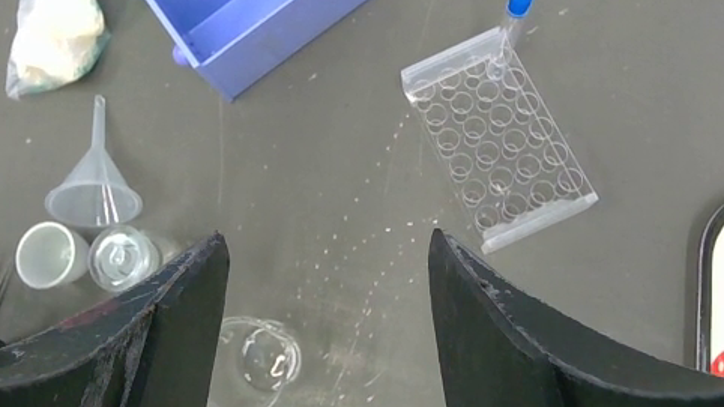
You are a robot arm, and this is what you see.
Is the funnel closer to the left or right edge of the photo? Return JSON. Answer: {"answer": "left"}
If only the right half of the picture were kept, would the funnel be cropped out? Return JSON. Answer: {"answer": "yes"}
